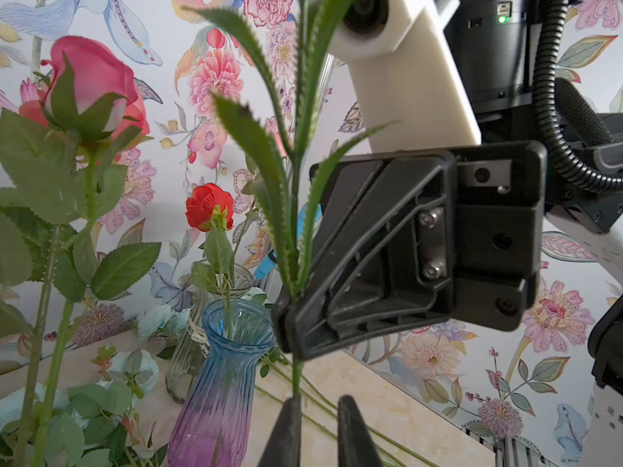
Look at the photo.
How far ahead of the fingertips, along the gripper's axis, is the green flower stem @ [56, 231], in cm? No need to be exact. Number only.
10
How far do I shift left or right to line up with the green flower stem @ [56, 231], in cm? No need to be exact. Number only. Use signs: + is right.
-15
